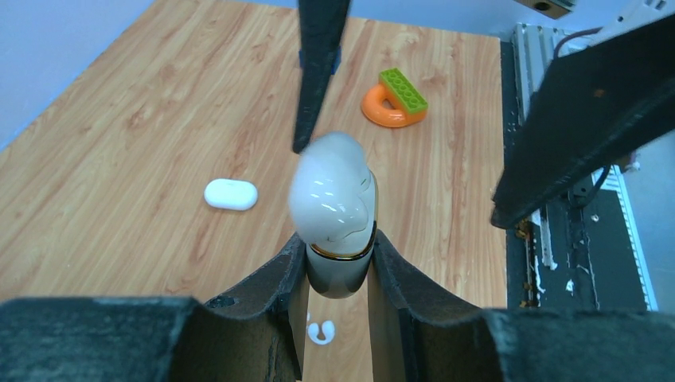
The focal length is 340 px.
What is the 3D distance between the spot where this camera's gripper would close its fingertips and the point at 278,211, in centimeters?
30.5

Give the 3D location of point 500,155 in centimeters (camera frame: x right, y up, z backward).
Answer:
(22.8, 5.6, -49.9)

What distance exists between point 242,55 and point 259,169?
265 mm

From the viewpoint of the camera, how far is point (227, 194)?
42.9cm

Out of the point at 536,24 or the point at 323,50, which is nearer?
the point at 323,50

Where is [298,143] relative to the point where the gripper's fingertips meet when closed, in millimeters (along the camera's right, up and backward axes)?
(-15, 36, 25)

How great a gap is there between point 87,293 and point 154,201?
0.127 meters

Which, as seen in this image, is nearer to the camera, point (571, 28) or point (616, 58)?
point (616, 58)

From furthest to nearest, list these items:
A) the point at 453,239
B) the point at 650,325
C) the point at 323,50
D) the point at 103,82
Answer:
the point at 103,82, the point at 453,239, the point at 323,50, the point at 650,325

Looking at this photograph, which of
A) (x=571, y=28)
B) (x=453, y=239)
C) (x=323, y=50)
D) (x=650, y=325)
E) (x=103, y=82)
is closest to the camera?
(x=650, y=325)

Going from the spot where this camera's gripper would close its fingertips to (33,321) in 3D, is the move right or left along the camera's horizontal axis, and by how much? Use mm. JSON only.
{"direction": "left", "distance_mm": 29}

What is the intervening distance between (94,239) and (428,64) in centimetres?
57.4

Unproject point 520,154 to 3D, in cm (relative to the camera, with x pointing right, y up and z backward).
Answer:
(7.4, 1.7, -14.4)

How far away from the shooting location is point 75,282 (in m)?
0.388

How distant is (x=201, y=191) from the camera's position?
0.458m

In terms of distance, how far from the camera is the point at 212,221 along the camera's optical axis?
1.420ft

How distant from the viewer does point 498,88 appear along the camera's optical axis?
577 millimetres

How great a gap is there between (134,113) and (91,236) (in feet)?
0.700

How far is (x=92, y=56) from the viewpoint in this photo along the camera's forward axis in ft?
1.977

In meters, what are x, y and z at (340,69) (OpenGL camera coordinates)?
(-0.006, 0.217, -0.599)

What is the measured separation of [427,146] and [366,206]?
0.418 metres

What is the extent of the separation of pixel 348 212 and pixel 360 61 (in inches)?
22.12

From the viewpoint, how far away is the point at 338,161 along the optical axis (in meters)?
0.108

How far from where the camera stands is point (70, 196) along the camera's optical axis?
449 millimetres

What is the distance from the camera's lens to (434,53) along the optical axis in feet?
2.059

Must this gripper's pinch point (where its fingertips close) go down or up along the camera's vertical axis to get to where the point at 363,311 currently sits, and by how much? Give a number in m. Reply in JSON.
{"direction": "down", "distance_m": 0.111}

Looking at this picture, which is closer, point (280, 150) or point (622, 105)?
point (622, 105)
